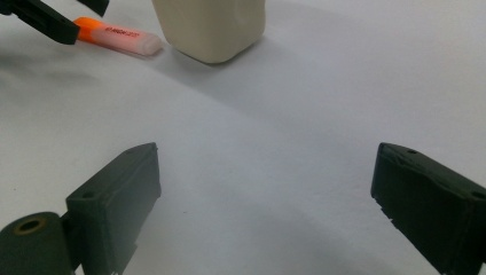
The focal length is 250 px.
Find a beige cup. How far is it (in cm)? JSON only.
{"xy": [211, 28], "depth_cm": 19.3}
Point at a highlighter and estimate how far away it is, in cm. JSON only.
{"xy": [132, 40], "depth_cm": 24.1}
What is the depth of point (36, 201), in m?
0.152
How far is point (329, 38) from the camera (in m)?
0.245
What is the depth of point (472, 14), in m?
0.257
